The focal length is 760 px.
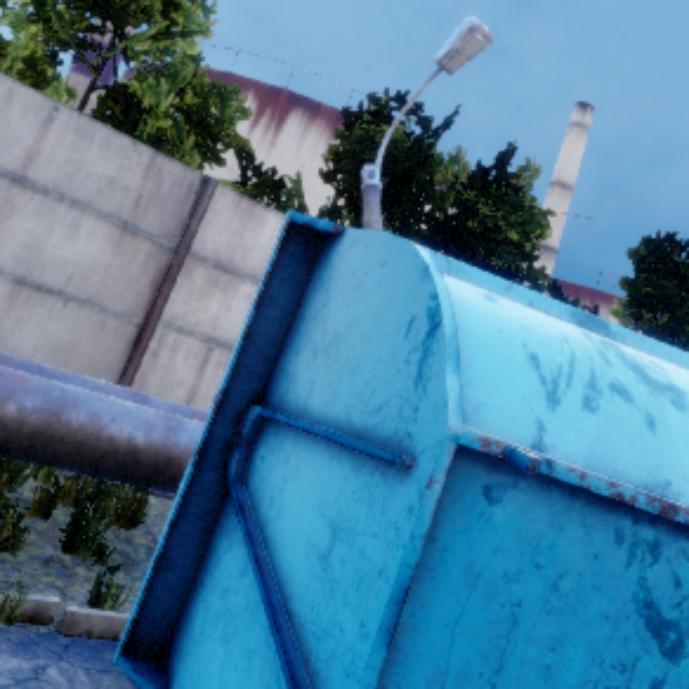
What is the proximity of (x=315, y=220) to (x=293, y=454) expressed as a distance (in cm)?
138

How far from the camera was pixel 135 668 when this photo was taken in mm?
4739

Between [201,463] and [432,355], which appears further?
[201,463]

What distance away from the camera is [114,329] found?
8.75 m

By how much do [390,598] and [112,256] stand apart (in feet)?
21.4

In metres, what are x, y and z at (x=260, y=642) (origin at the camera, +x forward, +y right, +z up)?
(3.78, -0.38, -1.28)

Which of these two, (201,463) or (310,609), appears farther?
(201,463)

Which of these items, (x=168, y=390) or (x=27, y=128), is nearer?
(x=27, y=128)

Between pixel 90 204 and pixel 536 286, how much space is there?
40.7 feet

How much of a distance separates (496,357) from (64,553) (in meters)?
4.66

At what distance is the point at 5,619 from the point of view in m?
4.99

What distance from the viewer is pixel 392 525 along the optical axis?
9.97 ft

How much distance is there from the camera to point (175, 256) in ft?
29.2

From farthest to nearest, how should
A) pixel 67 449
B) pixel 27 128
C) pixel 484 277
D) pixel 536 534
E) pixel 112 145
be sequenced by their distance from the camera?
1. pixel 112 145
2. pixel 27 128
3. pixel 67 449
4. pixel 484 277
5. pixel 536 534

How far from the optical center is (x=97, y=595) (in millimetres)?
5671

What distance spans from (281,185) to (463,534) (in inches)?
620

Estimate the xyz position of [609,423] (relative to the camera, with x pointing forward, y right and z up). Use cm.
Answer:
(327, 110, -29)

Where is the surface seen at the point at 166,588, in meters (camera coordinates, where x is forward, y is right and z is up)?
(4.88, -1.06, -1.37)

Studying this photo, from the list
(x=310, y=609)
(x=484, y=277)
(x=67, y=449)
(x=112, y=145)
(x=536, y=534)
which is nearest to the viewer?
(x=536, y=534)

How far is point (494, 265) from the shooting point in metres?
18.3

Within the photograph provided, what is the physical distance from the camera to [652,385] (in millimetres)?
3585

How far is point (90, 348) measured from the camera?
8644 mm

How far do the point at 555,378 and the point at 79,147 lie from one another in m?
6.46
